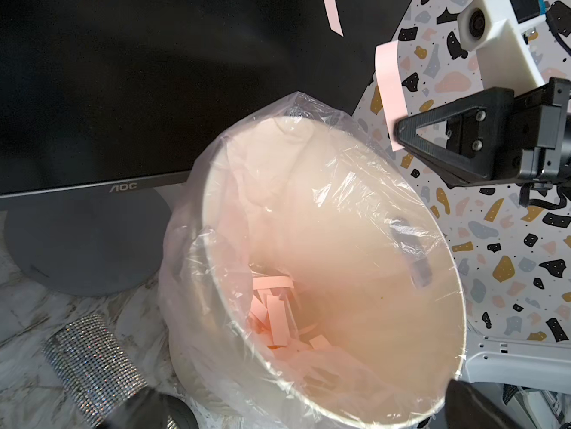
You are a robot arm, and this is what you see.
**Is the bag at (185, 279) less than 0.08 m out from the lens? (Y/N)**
N

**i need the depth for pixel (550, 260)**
0.580 m or so.

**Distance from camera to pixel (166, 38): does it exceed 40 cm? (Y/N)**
N

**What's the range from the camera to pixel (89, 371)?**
Close to 0.194 m.

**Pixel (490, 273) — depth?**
Pixel (490, 273) sits about 0.667 m away.

